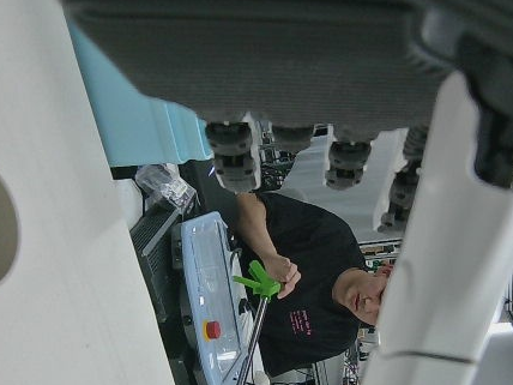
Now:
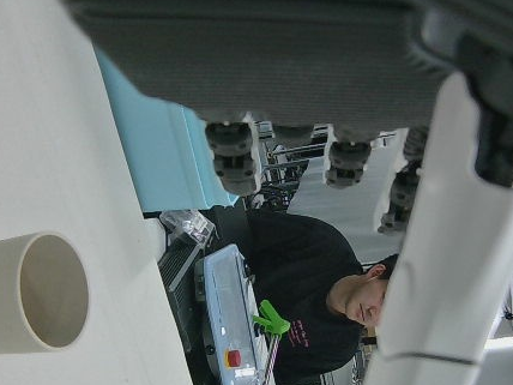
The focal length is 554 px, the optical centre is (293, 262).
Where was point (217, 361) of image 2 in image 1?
[195, 332]
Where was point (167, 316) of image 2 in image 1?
[137, 280]
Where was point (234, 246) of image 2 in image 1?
[216, 214]
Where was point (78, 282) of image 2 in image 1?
[7, 218]
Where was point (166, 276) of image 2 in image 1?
[139, 240]
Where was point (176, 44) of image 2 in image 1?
on the gripper
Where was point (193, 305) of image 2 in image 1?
[170, 273]
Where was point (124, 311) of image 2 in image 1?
[85, 270]
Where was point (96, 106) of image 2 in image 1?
[55, 42]
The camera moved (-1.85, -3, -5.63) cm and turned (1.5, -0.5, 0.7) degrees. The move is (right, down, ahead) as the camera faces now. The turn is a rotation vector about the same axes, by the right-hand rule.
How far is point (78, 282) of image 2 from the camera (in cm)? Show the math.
Same point in image 1: (7, 218)
Lens distortion: small
With the camera's turn undone = (7, 218) rotated by (-1.5, 0.5, -0.7) degrees = (13, 236)
Shift in x = 13 - 78 = -65 px
Pixels from centre = 13 - 293 = -280 px
Depth = (focal length × move right - pixels from centre × move ahead) / shift = (554 × (-1.85) - (-280) × (-5.63)) / (-65) = (-1024.9 - 1576.4) / (-65) = -2601.3 / (-65) = 40.0 cm
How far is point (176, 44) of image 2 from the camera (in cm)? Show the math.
Same point in image 1: it moves with the camera, so can't triangulate
Depth ≈ 7.8 cm
